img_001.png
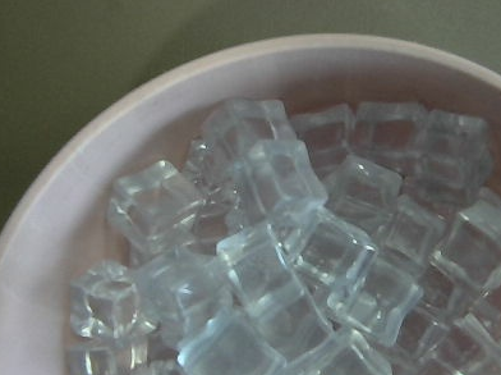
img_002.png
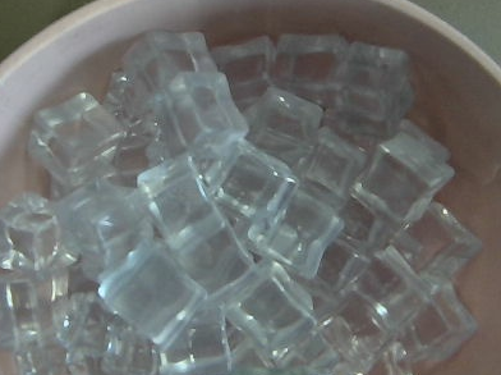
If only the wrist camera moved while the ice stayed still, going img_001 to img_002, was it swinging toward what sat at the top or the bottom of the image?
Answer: The bottom
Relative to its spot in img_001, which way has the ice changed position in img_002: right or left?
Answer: Left
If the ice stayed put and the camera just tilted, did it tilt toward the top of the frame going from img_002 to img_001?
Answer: Yes
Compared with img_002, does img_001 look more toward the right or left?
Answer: Left
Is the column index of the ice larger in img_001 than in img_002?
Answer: Yes
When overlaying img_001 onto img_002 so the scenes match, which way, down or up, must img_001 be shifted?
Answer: Up
